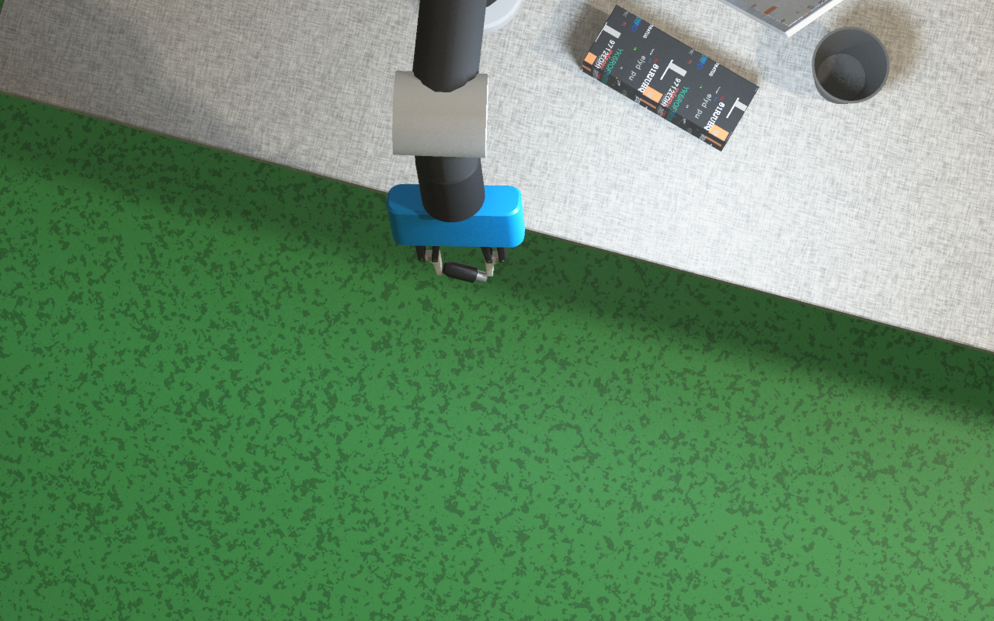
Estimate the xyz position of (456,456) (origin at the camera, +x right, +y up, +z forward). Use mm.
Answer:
(-63, -225, 3508)

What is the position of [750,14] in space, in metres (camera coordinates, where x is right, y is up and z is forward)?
(0.285, 0.333, 2.552)

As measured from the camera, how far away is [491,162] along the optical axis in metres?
2.650

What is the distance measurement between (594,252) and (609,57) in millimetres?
962

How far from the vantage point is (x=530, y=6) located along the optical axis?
2.667 meters

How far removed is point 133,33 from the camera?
2.664 metres

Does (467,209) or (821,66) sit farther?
(821,66)

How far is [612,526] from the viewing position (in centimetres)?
349.8

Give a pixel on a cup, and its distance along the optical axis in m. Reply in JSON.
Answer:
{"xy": [849, 65], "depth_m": 2.656}

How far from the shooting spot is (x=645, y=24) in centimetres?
259.9

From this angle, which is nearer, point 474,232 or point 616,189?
point 474,232

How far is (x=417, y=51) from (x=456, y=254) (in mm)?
1283

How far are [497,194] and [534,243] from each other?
1.130 m

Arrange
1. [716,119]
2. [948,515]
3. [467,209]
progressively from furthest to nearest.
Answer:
[948,515] > [716,119] > [467,209]

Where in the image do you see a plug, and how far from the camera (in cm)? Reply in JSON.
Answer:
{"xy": [463, 272], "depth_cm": 251.6}

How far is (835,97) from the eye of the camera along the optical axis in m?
2.653

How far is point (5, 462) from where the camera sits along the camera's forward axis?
350.7 cm

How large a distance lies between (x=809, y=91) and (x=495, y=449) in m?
1.039

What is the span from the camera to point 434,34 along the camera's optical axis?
2245mm
